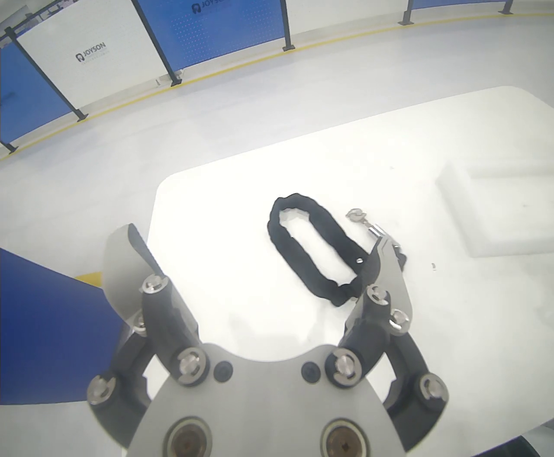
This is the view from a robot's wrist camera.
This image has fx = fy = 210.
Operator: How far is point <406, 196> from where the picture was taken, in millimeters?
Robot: The range from the camera to point <406, 196> is 368 mm.
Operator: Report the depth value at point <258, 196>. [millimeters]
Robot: The estimated depth of point <258, 196> from the camera is 439 mm.
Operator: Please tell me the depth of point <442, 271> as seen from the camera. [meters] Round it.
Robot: From the viewpoint of this photo, point <442, 271> is 0.29 m away.
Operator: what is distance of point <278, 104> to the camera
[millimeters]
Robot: The camera is separated from point <278, 104> by 1864 mm.
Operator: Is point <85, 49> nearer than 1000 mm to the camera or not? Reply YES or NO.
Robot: NO
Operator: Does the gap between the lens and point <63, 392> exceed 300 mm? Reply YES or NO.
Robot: YES
